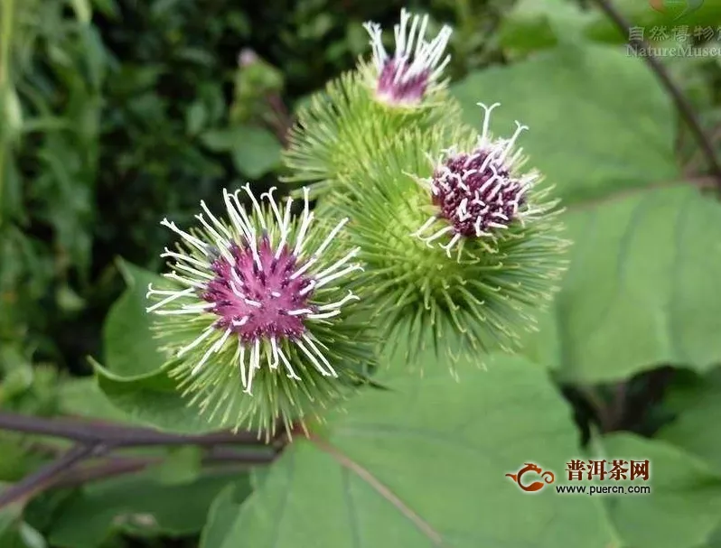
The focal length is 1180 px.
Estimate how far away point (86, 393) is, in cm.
23.9
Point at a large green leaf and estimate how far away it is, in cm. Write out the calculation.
Position in the image: (153, 402)
Edges: (96, 376), (218, 429)
Size in the image = √((218 - 96)² + (429 - 376)²) = 133 px
True size ≈ 1.9 cm
Depth = focal length · true size / size in the image = 1180 · 1.9 / 133 = 16.9 cm
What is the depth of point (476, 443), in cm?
19.6
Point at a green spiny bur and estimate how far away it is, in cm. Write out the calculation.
Position in the image: (441, 260)
Edges: (358, 159), (531, 329)
Size in the image = √((531 - 358)² + (329 - 159)²) = 243 px
True size ≈ 3.5 cm
Depth = focal length · true size / size in the image = 1180 · 3.5 / 243 = 17.0 cm
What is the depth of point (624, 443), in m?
0.22
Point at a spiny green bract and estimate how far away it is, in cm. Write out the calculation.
Position in the image: (262, 316)
Edges: (237, 193), (287, 430)
Size in the image = √((287 - 237)² + (430 - 193)²) = 242 px
True size ≈ 3.2 cm
Depth = focal length · true size / size in the image = 1180 · 3.2 / 242 = 15.6 cm
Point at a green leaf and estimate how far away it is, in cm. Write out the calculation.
Position in the image: (582, 119)
Edges: (466, 78), (672, 152)
Size in the image = √((672 - 466)² + (152 - 78)²) = 219 px
True size ≈ 4.9 cm
Depth = focal length · true size / size in the image = 1180 · 4.9 / 219 = 26.4 cm
